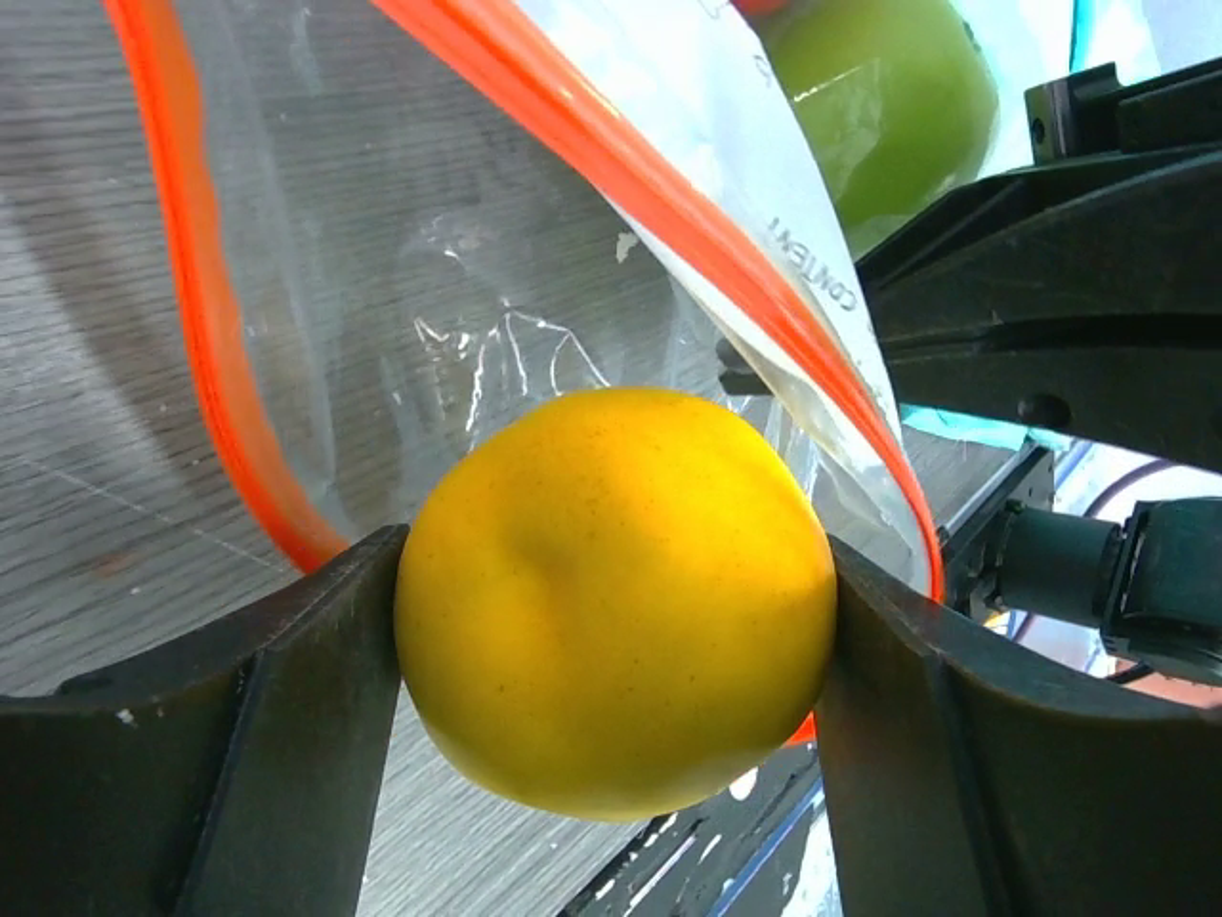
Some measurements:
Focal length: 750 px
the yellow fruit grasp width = 7.0 centimetres
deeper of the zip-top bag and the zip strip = the zip-top bag
